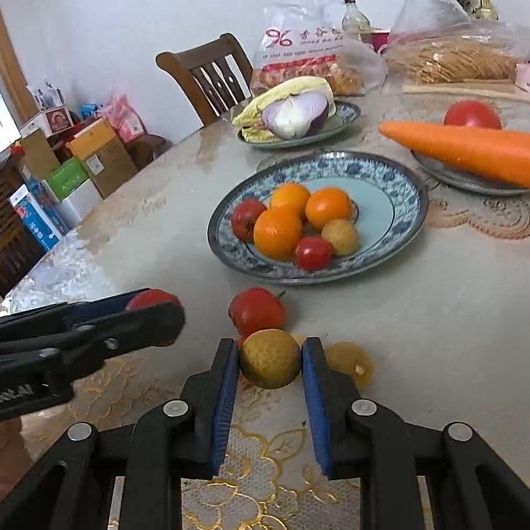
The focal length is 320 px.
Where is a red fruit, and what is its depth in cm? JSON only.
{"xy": [255, 309], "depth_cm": 17.2}
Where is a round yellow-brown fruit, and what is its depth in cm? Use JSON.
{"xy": [269, 356], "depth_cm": 11.1}
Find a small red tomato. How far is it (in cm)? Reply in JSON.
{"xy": [313, 255], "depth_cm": 19.6}
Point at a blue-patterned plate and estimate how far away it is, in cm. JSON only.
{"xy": [388, 196], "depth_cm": 24.8}
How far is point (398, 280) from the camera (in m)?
0.19
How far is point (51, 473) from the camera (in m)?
0.05
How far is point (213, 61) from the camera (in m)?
0.88
